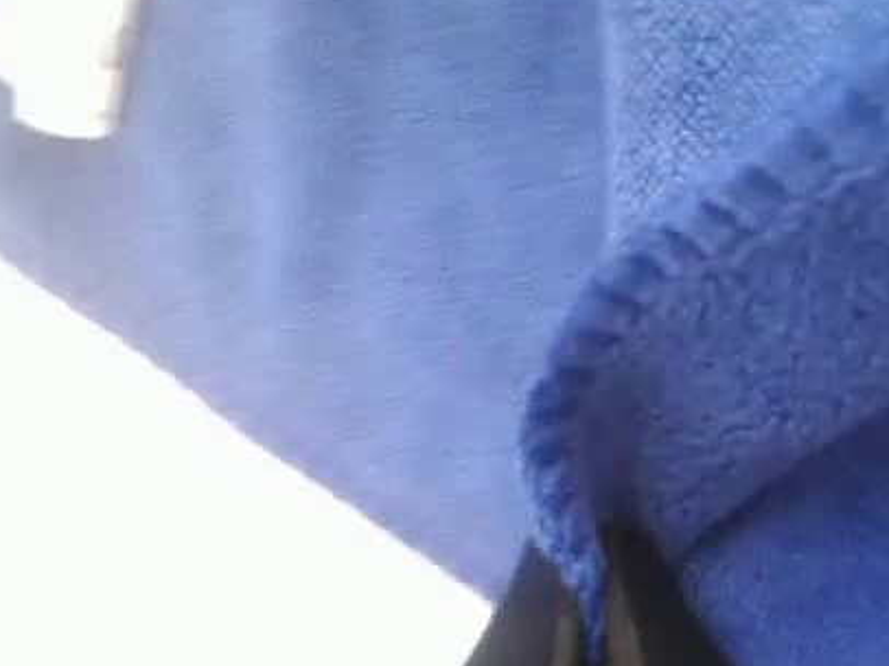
Side of the small white label at (55,38) the gripper is on (as seen in the image): right
Gripper direction (vertical, image) to get closer to the small white label at (55,38): up.
